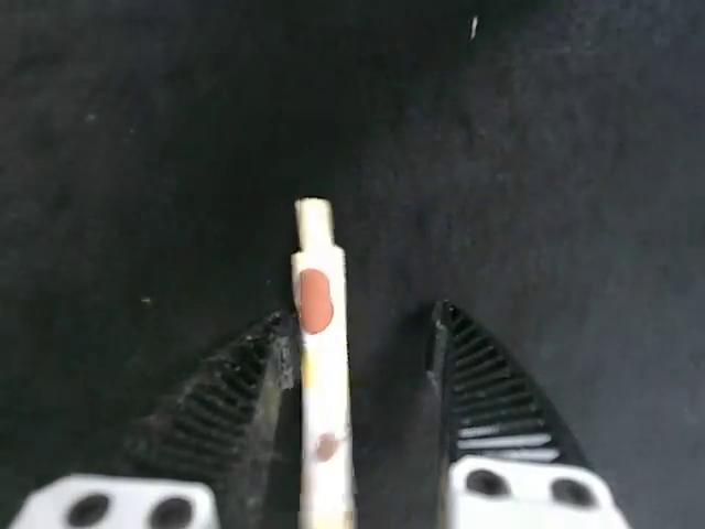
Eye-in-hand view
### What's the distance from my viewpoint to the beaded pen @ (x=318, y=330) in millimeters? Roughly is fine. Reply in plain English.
130 millimeters or so.

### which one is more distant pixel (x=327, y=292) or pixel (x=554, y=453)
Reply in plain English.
Pixel (x=327, y=292), it's more distant.

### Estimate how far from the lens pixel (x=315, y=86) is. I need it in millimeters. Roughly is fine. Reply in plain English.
It's about 124 millimeters away.

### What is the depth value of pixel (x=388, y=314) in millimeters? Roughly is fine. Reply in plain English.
Estimated at 143 millimeters.

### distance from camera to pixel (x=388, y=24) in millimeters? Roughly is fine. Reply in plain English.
The depth is 125 millimeters.

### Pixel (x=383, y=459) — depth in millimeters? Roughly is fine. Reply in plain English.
151 millimeters.

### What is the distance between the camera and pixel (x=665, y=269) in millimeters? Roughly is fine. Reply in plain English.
151 millimeters or so.

